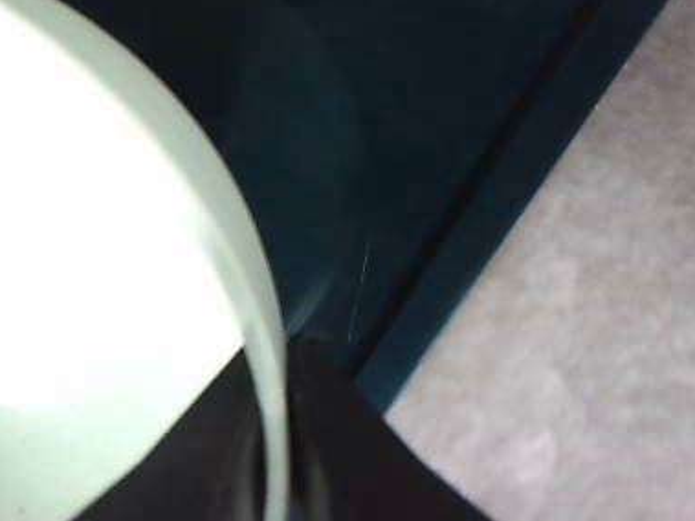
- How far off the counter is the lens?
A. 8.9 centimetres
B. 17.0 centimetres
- B
